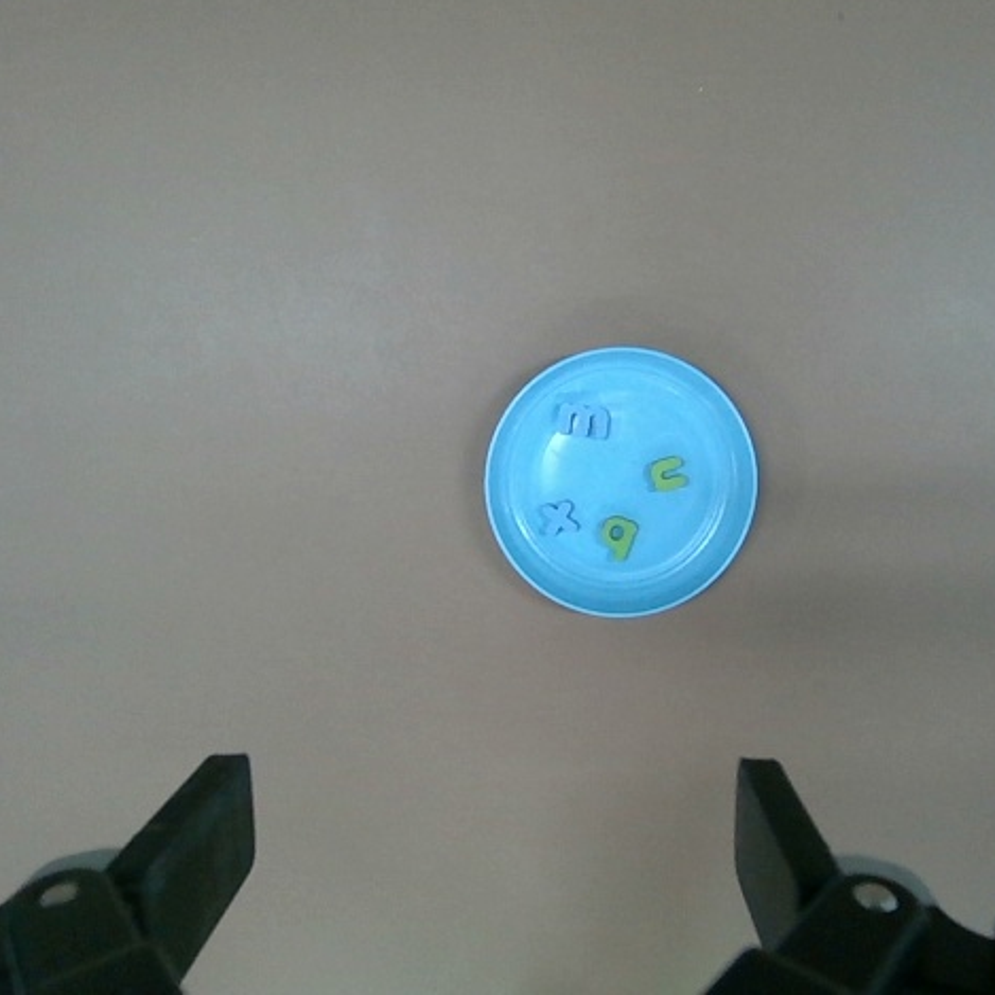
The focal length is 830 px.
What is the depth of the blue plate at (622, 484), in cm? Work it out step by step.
Actual span ≈ 20.1 cm
Edge pixels: (484, 482), (758, 482)
Apparent span = 758 - 484 = 274 px
Distance from the camera = focal length · actual span / apparent span = 830 · 20.1 / 274 = 60.9 cm
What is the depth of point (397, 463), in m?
0.63
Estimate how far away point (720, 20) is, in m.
0.59
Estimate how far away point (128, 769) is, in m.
0.67
